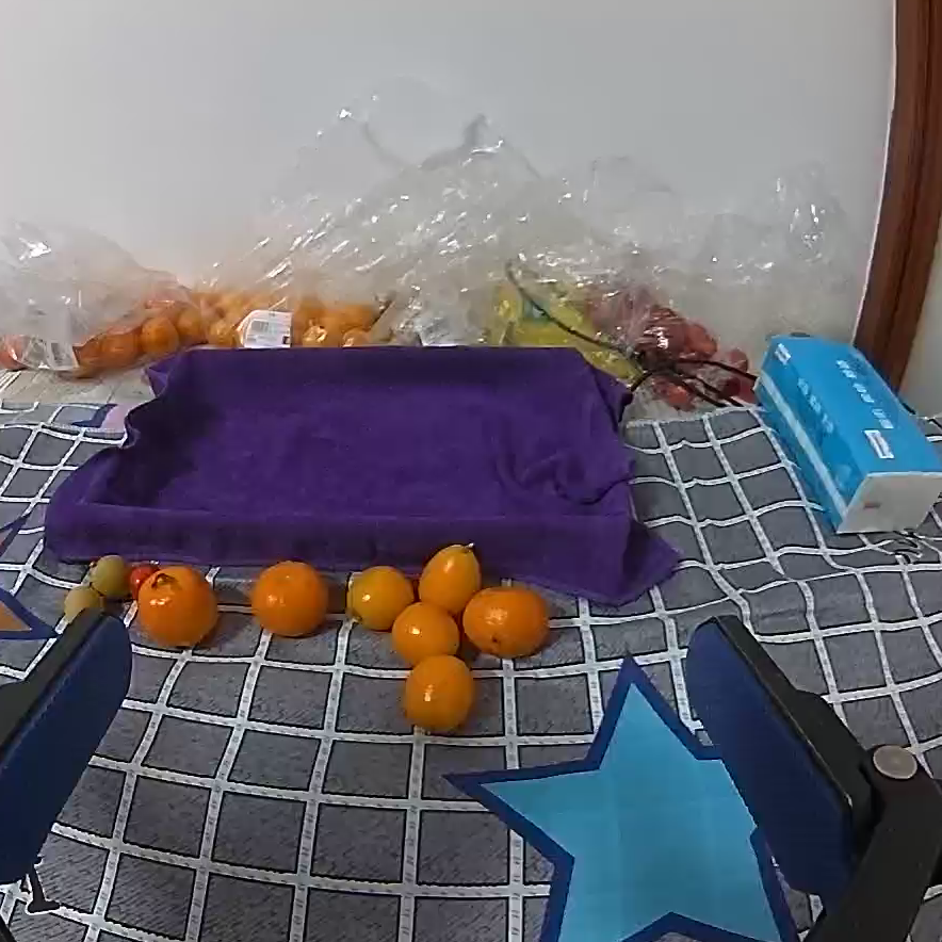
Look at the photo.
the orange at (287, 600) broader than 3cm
Yes.
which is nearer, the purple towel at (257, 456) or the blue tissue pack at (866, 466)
blue tissue pack
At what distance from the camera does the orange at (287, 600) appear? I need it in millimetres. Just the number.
325
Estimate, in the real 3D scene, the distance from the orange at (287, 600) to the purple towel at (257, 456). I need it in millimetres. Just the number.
163
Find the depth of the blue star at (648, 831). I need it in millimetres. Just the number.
227
